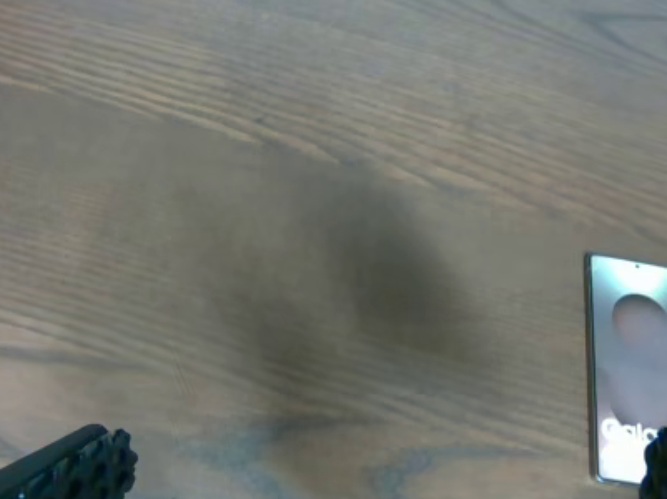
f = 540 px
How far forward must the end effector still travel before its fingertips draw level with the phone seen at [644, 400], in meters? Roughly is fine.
0.22
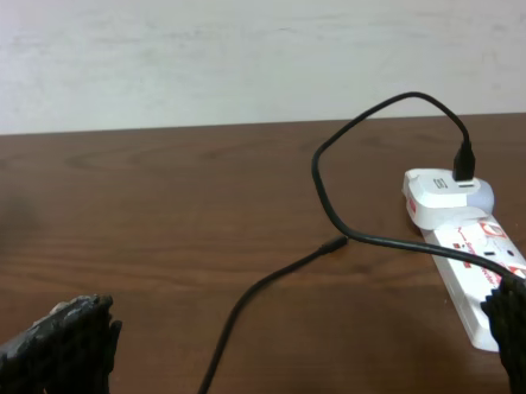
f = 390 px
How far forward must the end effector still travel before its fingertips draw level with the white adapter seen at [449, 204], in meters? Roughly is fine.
0.22
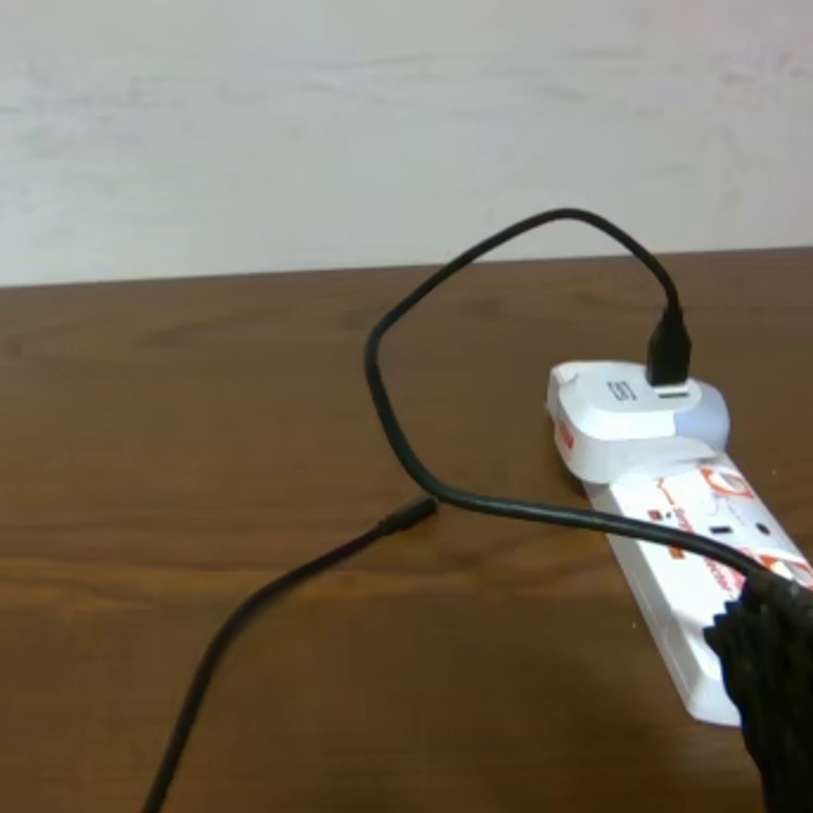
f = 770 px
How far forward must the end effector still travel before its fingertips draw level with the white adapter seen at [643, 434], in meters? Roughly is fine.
0.22
